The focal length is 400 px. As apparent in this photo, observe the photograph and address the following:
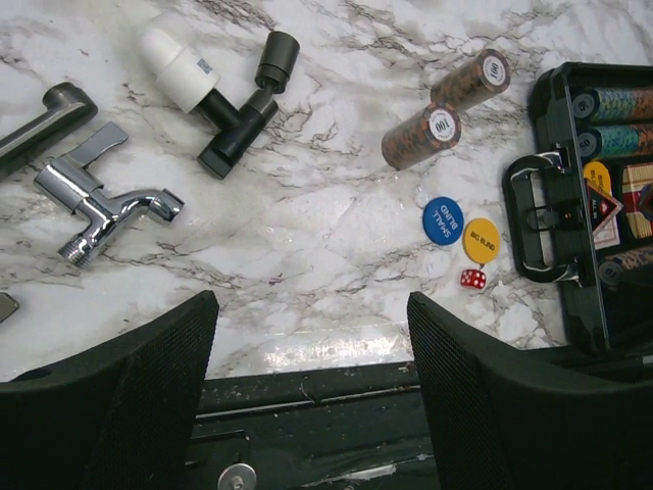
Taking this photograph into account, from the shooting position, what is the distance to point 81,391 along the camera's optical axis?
68mm

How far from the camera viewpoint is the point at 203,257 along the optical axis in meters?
0.310

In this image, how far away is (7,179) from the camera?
10.36 inches

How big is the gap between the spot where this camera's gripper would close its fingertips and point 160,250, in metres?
0.192

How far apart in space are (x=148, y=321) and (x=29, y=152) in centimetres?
13.5

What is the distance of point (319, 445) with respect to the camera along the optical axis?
340 mm

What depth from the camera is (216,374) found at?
310mm

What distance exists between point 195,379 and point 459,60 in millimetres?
424

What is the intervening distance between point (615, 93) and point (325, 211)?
37.4 cm

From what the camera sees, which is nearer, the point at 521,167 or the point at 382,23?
the point at 382,23

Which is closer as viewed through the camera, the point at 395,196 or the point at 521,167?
the point at 395,196

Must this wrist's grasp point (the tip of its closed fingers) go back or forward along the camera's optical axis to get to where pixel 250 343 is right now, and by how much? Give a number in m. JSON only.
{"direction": "forward", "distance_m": 0.172}

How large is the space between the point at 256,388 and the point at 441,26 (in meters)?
0.400

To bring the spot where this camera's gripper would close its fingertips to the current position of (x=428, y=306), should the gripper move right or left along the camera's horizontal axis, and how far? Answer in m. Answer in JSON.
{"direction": "right", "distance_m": 0.038}

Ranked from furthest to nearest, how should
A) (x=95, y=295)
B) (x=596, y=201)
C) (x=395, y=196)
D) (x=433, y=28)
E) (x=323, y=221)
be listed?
(x=596, y=201)
(x=433, y=28)
(x=395, y=196)
(x=323, y=221)
(x=95, y=295)

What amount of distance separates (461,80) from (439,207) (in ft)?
0.389

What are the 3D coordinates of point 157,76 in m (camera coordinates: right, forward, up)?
(-0.118, 0.272, 0.119)

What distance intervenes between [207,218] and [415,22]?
29.0cm

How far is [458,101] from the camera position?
14.89 inches

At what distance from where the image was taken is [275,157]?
0.337 metres

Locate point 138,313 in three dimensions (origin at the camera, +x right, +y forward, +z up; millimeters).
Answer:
(-140, 290, -47)

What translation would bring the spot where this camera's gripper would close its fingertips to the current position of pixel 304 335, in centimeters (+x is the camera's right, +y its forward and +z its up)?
(-1.5, 19.0, -5.3)

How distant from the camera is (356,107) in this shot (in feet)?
1.216

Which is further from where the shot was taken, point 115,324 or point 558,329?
point 558,329

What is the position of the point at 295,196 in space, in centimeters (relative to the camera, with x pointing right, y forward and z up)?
(-3.0, 34.3, 4.6)

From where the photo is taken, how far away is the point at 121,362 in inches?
3.26

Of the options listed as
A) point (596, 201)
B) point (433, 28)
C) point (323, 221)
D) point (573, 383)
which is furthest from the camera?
point (596, 201)
